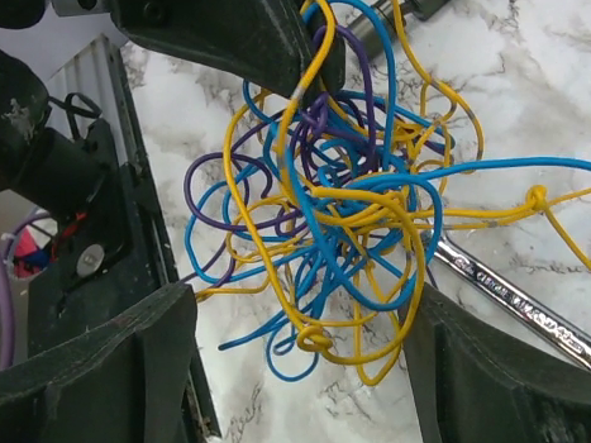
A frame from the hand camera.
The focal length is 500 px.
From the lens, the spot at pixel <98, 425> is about 8 cm away.
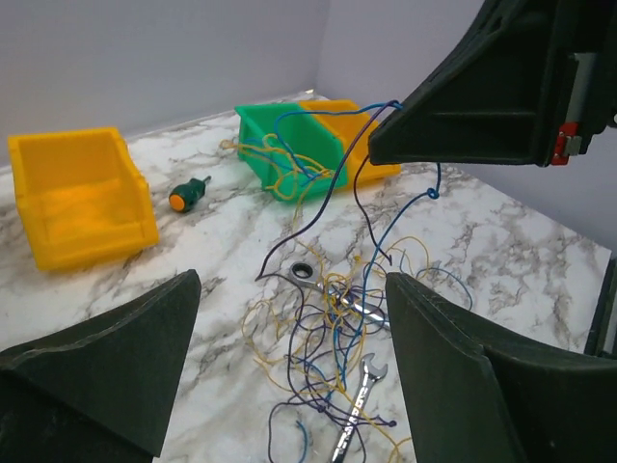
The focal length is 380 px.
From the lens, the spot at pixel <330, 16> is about 85 cm away.
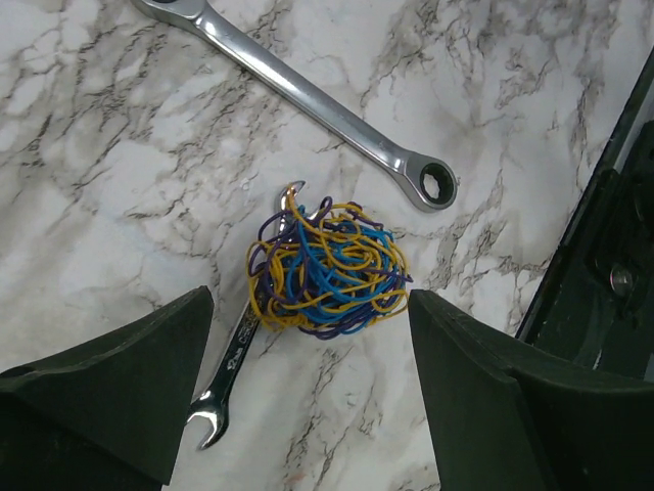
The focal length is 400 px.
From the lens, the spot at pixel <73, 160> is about 19 cm away.
